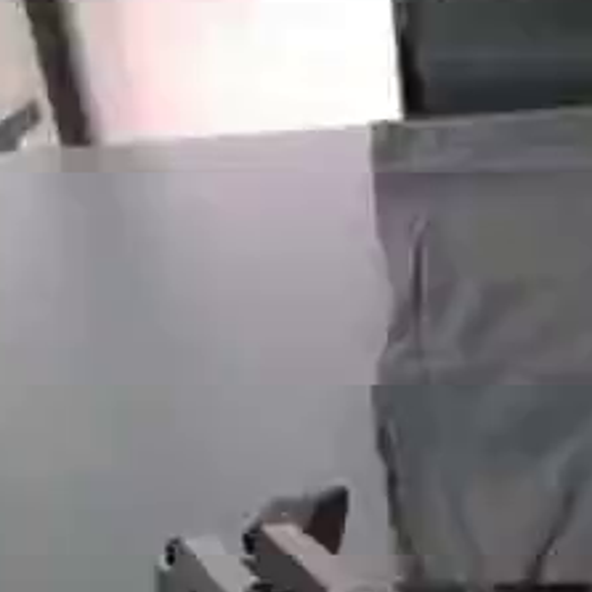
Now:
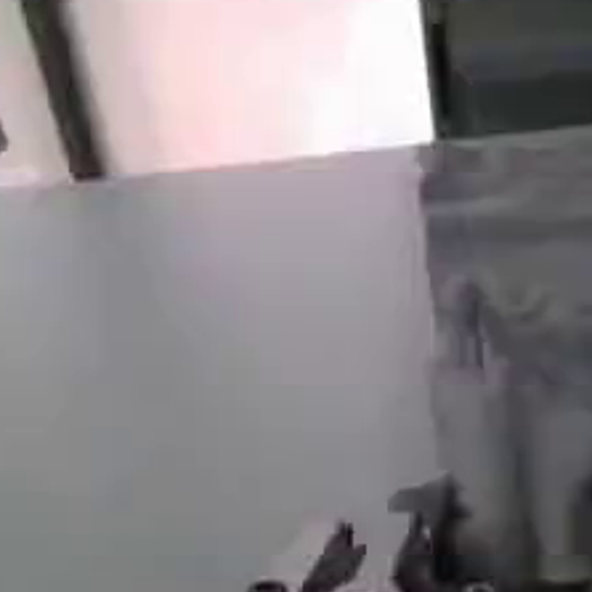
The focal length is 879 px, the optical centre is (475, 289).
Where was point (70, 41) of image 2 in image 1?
[67, 35]
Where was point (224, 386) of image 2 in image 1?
[241, 267]
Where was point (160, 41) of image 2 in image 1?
[152, 38]
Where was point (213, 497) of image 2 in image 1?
[239, 320]
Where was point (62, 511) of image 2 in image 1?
[142, 327]
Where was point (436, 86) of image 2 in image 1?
[402, 85]
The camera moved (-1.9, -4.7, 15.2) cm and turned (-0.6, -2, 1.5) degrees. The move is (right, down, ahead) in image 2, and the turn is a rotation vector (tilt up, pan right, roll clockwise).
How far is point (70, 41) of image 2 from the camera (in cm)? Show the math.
Same point in image 1: (67, 35)
Lens distortion: small
Corrected for the turn = (67, 35) rotated by (0.6, 2, -1.5) degrees = (96, 39)
Shift in x = 96 - 70 = 26 px
Pixels from centre = 96 - 475 = -379 px
Depth = (focal length × move right - pixels from centre × move ahead) / shift = (879 × (-1.9) - (-379) × 15.2) / 26 = (-1670.1 - (-5760.8)) / 26 = 4090.7 / 26 = 157.3 cm
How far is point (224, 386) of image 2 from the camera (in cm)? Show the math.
Same point in image 1: (241, 267)
Lens distortion: small
Corrected for the turn = (241, 267) rotated by (0.6, 2, -1.5) degrees = (273, 264)
Shift in y = 264 - 386 = -122 px
Pixels from centre = 264 - 289 = -25 px
Depth = (focal length × move down - pixels from centre × move ahead) / shift = (879 × (-4.7) - (-25) × 15.2) / (-122) = (-4131.3 - (-380)) / (-122) = -3751.3 / (-122) = 30.7 cm
